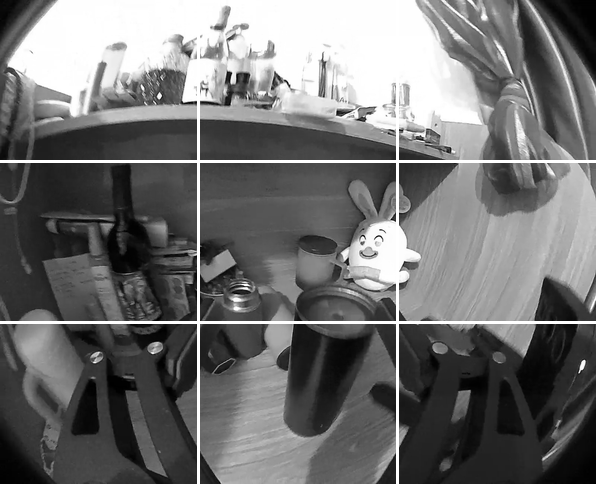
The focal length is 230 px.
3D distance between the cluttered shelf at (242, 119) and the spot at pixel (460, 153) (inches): 18
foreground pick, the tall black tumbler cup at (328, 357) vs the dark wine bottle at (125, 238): tall black tumbler cup
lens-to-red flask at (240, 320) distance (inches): 12
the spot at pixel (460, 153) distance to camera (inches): 15
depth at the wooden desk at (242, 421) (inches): 9
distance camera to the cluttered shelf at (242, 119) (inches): 9
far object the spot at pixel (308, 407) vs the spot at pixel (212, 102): spot at pixel (212, 102)
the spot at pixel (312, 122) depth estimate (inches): 10
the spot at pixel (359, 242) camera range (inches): 22
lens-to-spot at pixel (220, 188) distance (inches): 17
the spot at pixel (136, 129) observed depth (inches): 9
